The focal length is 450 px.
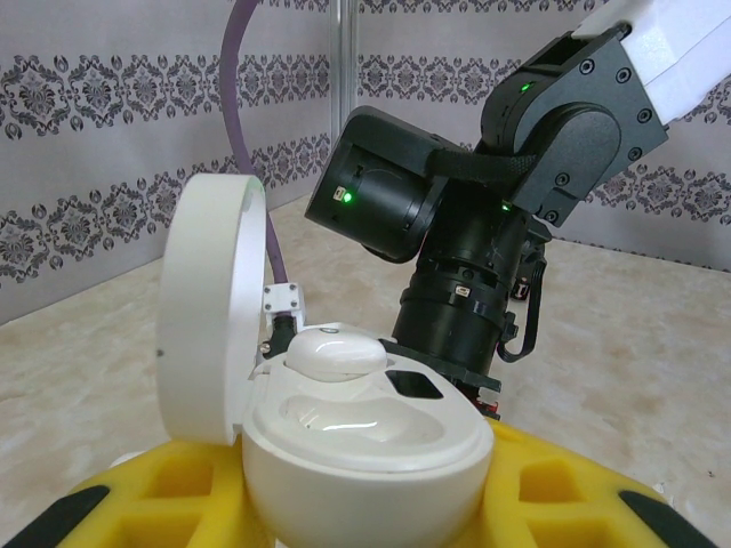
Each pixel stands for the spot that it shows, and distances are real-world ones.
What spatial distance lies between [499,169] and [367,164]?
0.065m

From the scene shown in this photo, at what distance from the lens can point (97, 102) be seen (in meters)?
0.469

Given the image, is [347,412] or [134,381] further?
[134,381]

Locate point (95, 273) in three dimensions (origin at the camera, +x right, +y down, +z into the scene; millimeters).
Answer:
(-300, -5, 510)

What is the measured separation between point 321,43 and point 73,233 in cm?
51.4

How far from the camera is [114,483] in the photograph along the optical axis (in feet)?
0.203

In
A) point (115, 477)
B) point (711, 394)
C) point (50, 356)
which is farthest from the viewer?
point (50, 356)

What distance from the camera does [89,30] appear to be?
44.6 centimetres

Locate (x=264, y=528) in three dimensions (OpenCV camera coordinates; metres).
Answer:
(-0.015, 0.039, 0.070)

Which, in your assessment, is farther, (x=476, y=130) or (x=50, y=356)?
(x=476, y=130)

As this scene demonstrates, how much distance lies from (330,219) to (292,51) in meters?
0.583

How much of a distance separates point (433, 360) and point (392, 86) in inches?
27.51

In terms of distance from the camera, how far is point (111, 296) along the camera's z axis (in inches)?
19.32

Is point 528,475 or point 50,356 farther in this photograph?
point 50,356

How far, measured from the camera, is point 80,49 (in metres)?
0.443

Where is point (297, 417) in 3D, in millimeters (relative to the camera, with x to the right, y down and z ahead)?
(-9, 21, 68)

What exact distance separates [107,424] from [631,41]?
1.286 feet

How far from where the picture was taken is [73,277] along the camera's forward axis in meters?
0.489

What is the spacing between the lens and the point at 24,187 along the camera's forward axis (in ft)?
1.405

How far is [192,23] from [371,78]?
349 mm

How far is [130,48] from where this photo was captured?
48.6 cm

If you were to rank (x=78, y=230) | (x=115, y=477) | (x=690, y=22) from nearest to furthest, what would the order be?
1. (x=115, y=477)
2. (x=690, y=22)
3. (x=78, y=230)

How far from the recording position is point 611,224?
0.701 m
